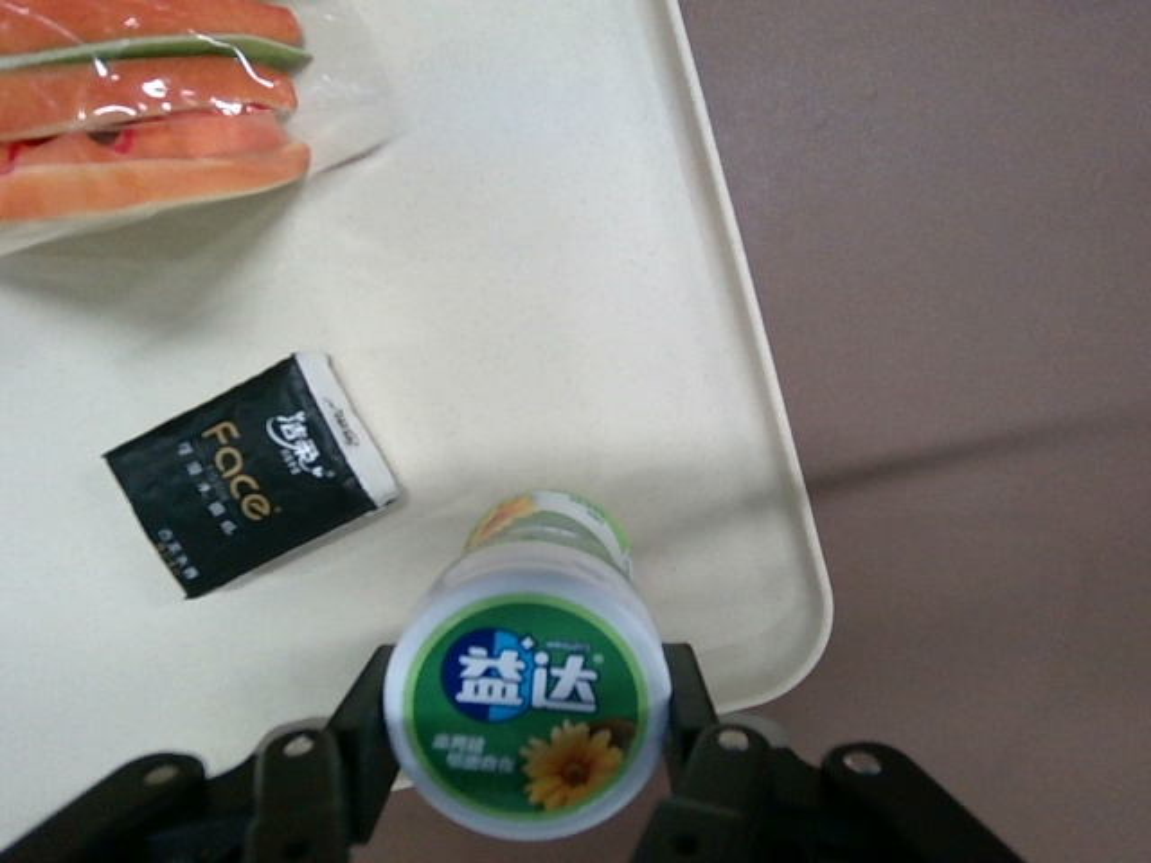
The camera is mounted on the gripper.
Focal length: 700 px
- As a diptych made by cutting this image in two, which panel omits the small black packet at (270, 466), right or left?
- right
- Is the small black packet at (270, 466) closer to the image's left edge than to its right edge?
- yes
